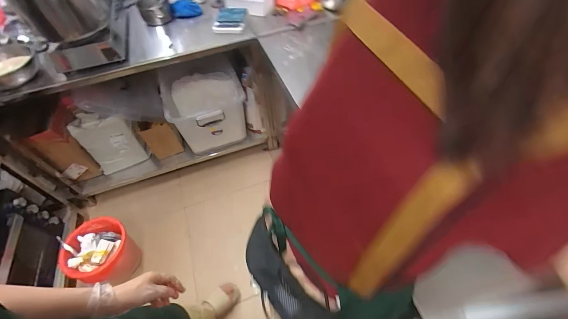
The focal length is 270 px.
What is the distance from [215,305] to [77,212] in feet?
3.198

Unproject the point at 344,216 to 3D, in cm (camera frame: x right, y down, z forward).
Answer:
(12.2, 11.7, 54.0)

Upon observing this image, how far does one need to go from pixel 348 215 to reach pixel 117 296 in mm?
445

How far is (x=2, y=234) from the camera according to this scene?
1027 millimetres

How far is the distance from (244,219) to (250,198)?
0.405 ft

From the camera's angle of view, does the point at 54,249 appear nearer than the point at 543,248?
No

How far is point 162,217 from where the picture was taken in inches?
63.83

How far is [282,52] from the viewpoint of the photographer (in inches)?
41.68

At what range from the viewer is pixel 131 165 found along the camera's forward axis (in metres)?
1.577

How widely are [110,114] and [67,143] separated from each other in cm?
24.8

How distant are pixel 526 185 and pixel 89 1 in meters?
1.341

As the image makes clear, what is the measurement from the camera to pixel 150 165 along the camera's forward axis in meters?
1.604

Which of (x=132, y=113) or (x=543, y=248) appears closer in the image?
(x=543, y=248)

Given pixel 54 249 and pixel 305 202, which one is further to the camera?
pixel 54 249

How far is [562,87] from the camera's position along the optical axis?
195 mm

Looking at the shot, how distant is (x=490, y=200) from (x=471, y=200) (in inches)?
0.70

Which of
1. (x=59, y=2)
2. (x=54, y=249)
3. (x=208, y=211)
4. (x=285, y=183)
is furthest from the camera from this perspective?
(x=208, y=211)

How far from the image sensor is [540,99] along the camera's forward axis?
7.86 inches

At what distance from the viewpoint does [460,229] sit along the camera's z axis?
1.069 feet

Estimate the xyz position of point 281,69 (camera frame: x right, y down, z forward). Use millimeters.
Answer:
(-10, -379, 1124)

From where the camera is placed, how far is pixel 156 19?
1.217m

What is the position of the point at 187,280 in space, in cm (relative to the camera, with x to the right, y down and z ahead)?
(-53.6, 67.7, 148.4)

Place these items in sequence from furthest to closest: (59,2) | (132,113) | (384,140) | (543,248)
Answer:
(132,113), (59,2), (384,140), (543,248)
